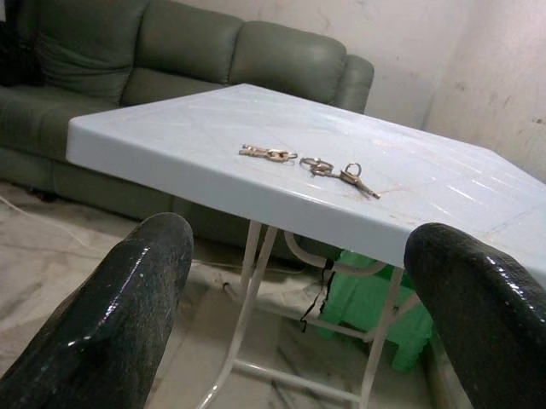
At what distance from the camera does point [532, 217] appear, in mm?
Approx. 459 mm

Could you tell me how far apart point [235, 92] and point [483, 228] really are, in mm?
Approx. 612 mm

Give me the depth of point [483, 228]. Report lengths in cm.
Approx. 38 cm

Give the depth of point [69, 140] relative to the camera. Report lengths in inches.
Approx. 14 in

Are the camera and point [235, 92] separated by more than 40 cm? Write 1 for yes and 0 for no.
1

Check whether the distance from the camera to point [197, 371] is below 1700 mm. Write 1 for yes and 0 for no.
1

